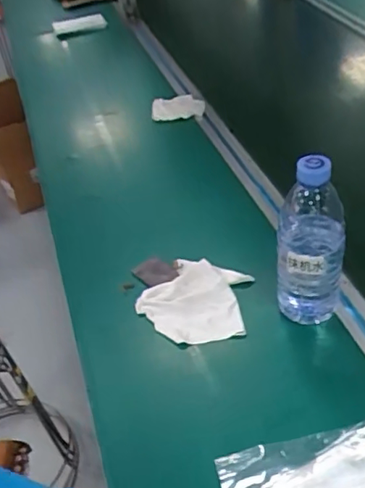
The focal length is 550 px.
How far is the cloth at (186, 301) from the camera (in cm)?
66.6
